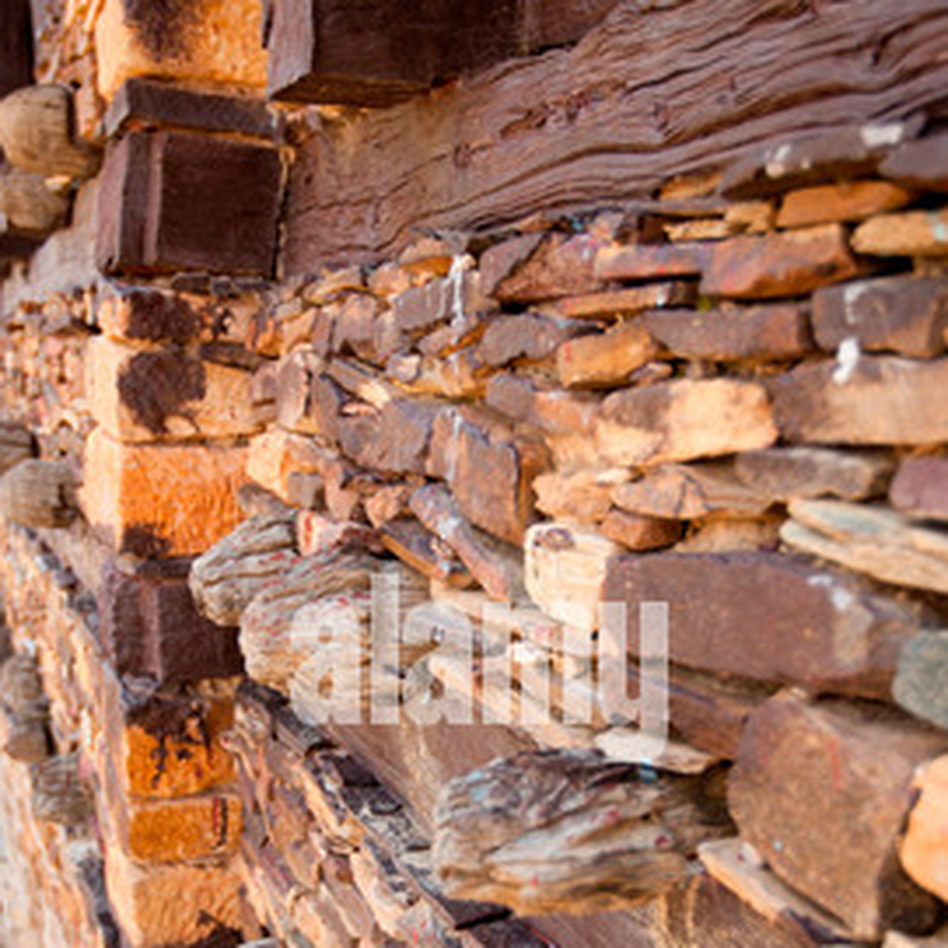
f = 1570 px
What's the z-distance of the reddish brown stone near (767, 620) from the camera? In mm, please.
approximately 1236 millimetres

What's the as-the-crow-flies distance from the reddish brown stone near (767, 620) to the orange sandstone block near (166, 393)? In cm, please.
approximately 149.6 centimetres

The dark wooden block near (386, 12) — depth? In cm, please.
approximately 169.2 centimetres

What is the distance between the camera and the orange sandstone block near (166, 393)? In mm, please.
approximately 2476 millimetres

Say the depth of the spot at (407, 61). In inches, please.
approximately 67.7 inches

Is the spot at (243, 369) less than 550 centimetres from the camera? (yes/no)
yes

